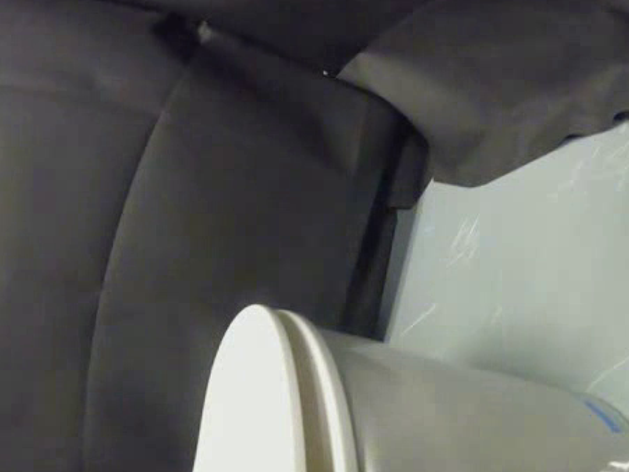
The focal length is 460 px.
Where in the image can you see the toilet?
(452, 468)

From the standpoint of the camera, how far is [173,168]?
0.67 meters

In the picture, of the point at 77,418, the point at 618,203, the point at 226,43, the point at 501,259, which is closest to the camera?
the point at 618,203

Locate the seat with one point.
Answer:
(329,468)

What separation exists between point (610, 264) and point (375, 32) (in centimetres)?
49.8

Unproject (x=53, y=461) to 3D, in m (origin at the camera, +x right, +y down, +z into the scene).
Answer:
(-0.481, 0.407, 0.614)

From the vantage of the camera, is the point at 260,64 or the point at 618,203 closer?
the point at 618,203

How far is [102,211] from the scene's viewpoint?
0.64 m

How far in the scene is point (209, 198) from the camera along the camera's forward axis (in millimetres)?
695

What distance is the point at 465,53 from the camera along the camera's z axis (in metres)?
0.58

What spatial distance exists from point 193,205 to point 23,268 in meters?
0.29

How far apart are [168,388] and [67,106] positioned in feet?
1.77

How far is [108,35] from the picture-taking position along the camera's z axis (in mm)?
621

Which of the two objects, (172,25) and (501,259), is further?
(172,25)

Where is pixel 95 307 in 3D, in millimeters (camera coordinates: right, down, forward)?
(-338, 107, 638)

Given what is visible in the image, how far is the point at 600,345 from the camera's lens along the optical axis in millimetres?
361

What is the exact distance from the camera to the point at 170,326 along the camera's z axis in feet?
2.24

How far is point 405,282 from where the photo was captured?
779mm

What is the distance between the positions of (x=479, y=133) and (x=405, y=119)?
0.20m
